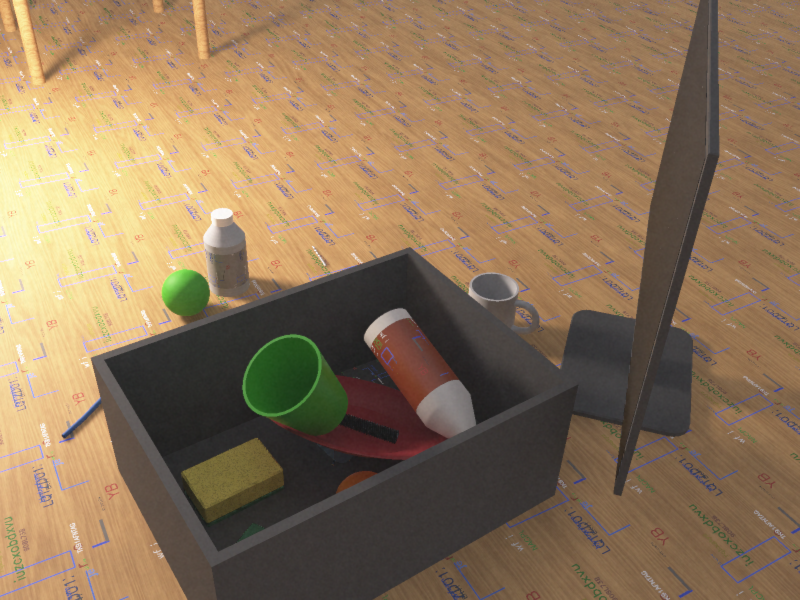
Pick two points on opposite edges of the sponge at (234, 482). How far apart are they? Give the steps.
Actual size ≈ 6.6 cm
Endpoints: (220, 454), (247, 507)
Apparent size = √((247 - 220)² + (507 - 454)²) = 59 px
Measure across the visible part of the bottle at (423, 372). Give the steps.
Actual size ≈ 5.7 cm
Endpoints: (400, 390), (443, 359)
Apparent size = √((443 - 400)² + (390 - 359)²) = 53 px
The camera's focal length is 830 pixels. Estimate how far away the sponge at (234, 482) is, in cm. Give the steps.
Distance from the camera = focal length · actual size / apparent size = 830 · 6.6 / 59 = 92.8 cm
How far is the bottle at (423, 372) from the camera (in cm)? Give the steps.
Distance from the camera = focal length · actual size / apparent size = 830 · 5.7 / 53 = 89.3 cm
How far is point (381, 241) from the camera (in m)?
1.361
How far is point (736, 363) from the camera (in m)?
1.140
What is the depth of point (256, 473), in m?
0.908
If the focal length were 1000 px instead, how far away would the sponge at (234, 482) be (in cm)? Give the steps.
Distance from the camera = focal length · actual size / apparent size = 1000 · 6.6 / 59 = 111.9 cm
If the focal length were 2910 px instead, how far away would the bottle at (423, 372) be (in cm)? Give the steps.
Distance from the camera = focal length · actual size / apparent size = 2910 · 5.7 / 53 = 313.0 cm
